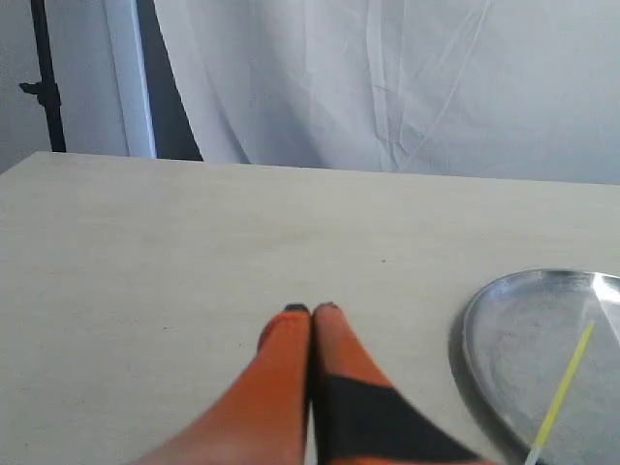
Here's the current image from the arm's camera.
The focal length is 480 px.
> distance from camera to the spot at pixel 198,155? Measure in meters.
Roughly 0.898 meters.
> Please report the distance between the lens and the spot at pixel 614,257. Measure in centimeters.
Roughly 51.5 centimeters.
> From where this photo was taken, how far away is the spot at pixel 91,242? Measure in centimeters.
Roughly 48.6 centimeters.
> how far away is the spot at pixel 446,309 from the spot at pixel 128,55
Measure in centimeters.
Roughly 75.4 centimeters.
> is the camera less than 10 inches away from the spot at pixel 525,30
No.
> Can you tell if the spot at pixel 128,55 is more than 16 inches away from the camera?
Yes.
